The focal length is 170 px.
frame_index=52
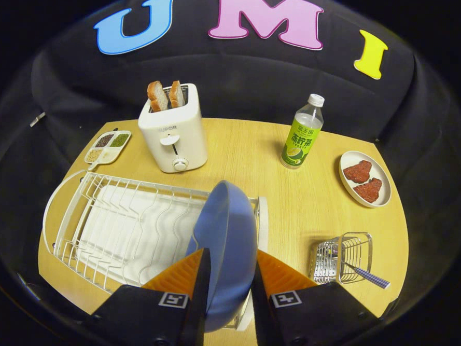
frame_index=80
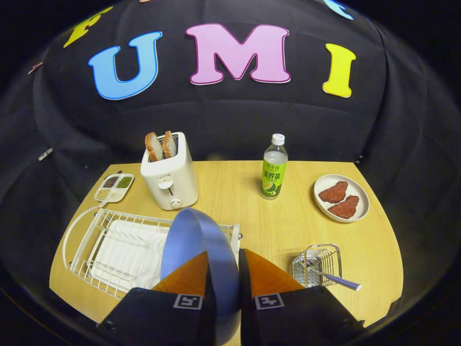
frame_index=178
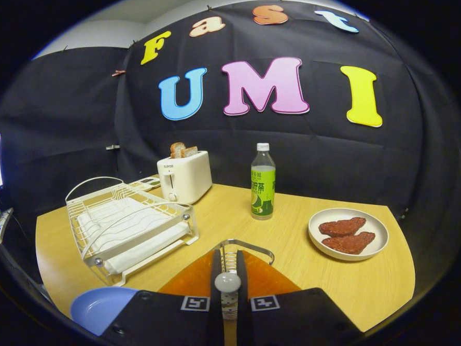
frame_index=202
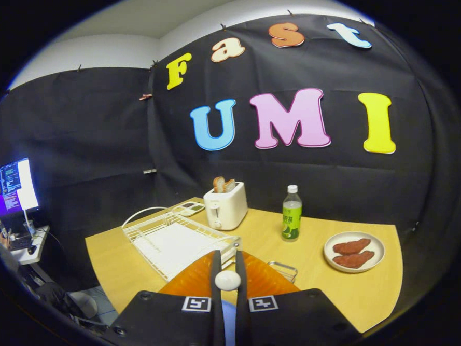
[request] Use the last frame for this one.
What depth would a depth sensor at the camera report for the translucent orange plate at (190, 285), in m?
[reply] 0.078 metres
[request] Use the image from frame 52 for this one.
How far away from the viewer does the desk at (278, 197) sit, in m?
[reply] 0.358 metres
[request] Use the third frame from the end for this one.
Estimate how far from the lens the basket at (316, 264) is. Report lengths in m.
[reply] 0.286 metres
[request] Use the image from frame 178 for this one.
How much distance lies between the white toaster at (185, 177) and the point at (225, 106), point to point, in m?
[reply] 0.380 metres
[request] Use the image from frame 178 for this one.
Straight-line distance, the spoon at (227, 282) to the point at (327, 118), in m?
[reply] 0.626 metres
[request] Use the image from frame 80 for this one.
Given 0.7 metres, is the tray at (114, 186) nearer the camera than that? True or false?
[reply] True
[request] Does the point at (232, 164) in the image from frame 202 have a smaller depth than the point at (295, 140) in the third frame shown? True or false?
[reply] False
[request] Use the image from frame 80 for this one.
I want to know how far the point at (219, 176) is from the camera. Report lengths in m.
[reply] 0.570 metres
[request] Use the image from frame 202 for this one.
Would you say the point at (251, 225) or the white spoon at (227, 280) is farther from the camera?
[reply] The point at (251, 225)
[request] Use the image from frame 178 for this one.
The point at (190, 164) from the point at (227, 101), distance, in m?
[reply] 0.356 metres
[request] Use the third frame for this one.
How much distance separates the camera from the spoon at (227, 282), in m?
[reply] 0.078 metres
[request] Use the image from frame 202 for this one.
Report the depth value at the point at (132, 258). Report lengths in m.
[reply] 0.437 metres
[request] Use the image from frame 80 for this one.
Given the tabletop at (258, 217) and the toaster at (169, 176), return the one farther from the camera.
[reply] The tabletop
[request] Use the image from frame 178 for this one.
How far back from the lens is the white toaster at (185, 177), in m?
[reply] 0.475 metres
